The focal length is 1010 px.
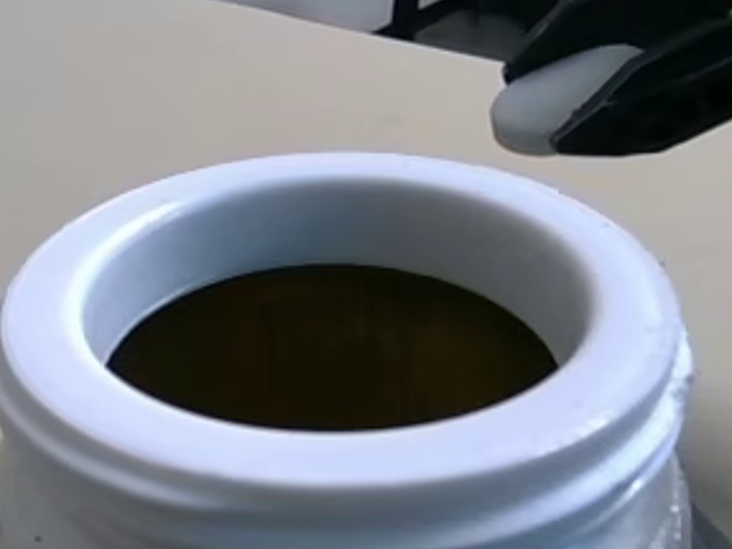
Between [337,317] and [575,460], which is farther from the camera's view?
[337,317]

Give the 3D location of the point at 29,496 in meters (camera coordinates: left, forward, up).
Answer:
(0.026, 0.075, -0.017)

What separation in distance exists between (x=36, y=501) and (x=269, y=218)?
0.119 ft

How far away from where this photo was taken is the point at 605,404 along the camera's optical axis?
0.236 ft

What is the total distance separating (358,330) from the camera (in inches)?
4.12

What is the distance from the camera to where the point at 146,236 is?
0.092 meters

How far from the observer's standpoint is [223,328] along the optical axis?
0.335ft

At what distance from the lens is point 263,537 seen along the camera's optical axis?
0.064 meters

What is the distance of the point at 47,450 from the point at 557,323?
46 millimetres

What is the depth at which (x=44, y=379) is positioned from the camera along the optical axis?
0.071m

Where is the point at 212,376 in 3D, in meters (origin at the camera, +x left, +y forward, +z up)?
(0.016, 0.104, -0.011)

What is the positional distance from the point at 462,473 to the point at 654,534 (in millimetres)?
24

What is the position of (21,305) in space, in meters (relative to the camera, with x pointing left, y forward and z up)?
(0.027, 0.079, -0.002)

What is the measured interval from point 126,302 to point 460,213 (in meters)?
0.032

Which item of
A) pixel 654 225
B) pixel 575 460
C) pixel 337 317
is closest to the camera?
pixel 575 460

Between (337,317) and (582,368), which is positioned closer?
(582,368)

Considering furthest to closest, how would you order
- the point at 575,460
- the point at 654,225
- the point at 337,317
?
the point at 654,225, the point at 337,317, the point at 575,460

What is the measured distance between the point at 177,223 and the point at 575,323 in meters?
0.037

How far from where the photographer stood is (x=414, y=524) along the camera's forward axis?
0.213 feet

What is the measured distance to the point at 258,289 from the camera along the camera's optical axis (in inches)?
4.01

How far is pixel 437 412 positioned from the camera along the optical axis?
0.345 feet
